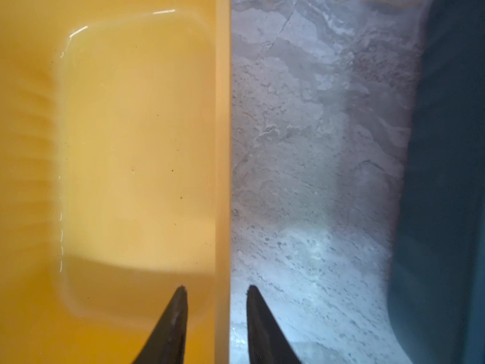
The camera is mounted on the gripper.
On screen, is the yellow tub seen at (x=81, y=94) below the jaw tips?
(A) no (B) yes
(A) no
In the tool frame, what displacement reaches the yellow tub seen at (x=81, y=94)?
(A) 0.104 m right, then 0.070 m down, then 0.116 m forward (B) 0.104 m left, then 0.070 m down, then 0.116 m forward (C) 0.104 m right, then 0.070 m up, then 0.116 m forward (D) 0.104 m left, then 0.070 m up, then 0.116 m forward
(D) 0.104 m left, then 0.070 m up, then 0.116 m forward
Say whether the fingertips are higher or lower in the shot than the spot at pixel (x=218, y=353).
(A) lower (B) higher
(B) higher
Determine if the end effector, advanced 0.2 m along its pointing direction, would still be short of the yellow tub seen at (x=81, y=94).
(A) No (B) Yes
(A) No
